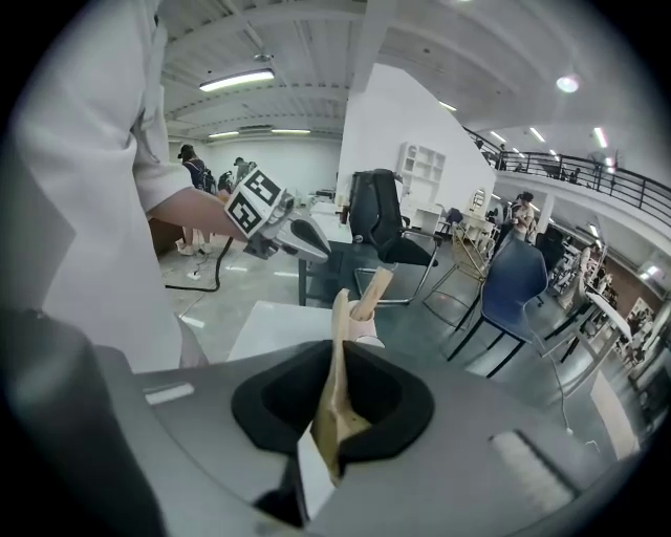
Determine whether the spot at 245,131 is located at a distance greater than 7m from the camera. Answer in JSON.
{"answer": false}

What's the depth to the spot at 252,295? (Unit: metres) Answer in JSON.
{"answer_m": 1.53}

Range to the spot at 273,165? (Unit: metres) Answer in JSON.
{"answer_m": 4.04}

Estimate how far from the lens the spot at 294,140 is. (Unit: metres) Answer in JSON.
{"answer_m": 3.69}

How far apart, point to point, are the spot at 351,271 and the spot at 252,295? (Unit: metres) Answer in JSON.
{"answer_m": 1.10}

